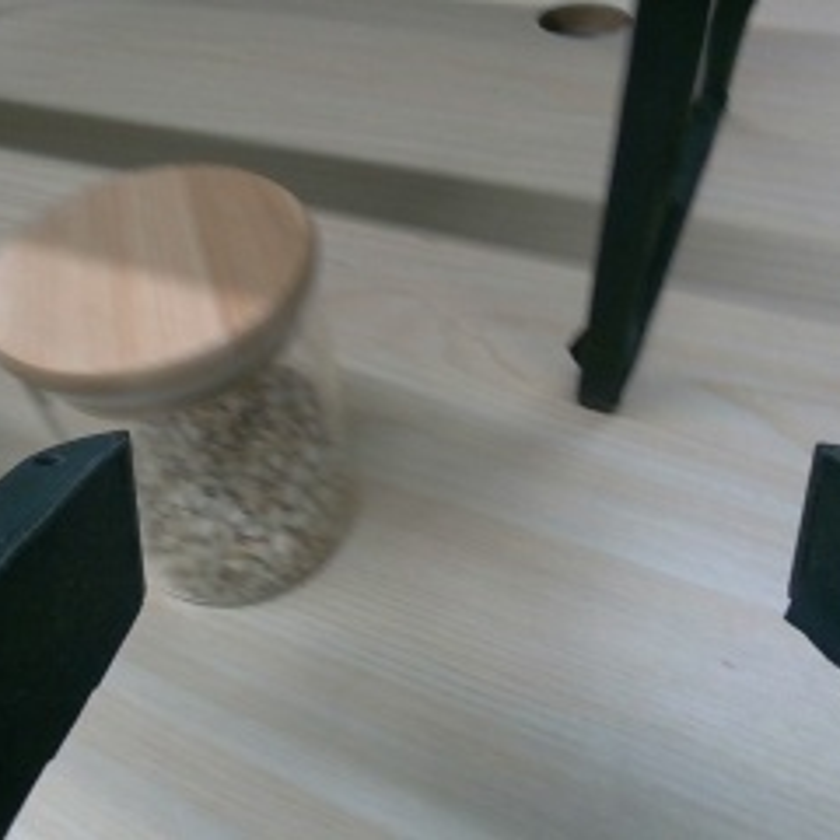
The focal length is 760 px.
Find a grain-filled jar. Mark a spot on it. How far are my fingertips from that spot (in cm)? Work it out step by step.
Where the fingertips would meet: pixel (454, 464), depth ≈ 11.2 cm
Grain-filled jar: pixel (145, 316), depth ≈ 13.6 cm
Ahead = object depth - fingertip depth = 13.6 - 11.2 = 2.4 cm
Right of the fingertips ≈ -5.3 cm
Down from the fingertips ≈ -2.5 cm
Straight-line distance = √(ahead² + right² + down²) = √(2.4² + (-5.3)² + (-2.5)²) = 6.3 cm
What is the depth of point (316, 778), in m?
0.164
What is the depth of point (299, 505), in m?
0.187
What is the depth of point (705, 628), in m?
0.180
